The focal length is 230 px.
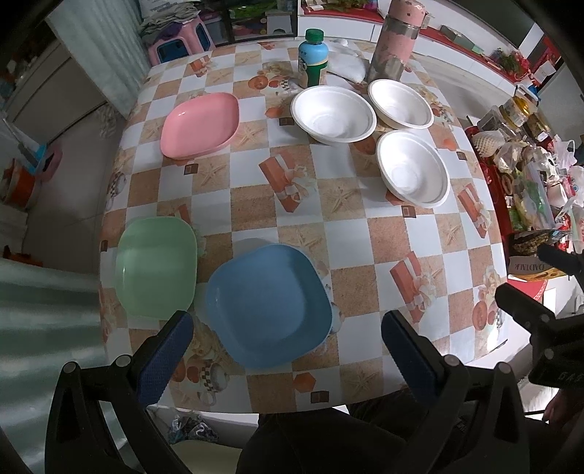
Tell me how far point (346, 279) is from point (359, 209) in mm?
99

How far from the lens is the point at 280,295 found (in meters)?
0.276

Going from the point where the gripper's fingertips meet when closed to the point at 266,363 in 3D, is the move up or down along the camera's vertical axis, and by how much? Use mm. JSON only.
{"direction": "down", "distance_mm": 103}

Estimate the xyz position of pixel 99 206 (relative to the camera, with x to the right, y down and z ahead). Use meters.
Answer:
(-1.006, -0.228, 0.882)

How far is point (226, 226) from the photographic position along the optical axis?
294 mm

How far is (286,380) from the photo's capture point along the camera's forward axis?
0.839 ft

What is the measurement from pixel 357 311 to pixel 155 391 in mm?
254

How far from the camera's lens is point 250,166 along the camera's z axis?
311mm

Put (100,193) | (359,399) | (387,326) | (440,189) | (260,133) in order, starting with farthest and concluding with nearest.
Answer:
1. (100,193)
2. (260,133)
3. (440,189)
4. (359,399)
5. (387,326)

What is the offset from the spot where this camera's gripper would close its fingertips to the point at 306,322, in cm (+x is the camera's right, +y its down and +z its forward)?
(2.5, 5.7, 13.9)

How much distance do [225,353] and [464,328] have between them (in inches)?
14.40

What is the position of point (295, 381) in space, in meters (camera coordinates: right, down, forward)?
(0.012, 0.172, 0.255)

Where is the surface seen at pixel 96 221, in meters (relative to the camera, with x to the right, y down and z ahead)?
(-1.013, -0.147, 0.867)

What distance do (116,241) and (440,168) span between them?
1.714ft

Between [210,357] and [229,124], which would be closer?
[210,357]

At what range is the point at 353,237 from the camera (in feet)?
0.953

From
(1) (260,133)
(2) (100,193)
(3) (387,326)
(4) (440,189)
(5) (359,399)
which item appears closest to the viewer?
(3) (387,326)

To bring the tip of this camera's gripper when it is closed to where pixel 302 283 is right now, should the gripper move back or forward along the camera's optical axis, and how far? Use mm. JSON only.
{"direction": "forward", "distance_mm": 147}

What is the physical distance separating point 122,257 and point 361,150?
1.308 feet

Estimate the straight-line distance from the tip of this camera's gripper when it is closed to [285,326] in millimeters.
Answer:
152

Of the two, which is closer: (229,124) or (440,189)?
(440,189)

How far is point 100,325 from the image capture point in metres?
0.261

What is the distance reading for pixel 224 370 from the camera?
0.847 ft

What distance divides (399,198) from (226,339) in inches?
12.09

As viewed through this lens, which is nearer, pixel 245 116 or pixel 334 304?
pixel 334 304

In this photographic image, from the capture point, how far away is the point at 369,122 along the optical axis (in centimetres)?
28.1

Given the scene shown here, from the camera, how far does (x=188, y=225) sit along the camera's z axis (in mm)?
270
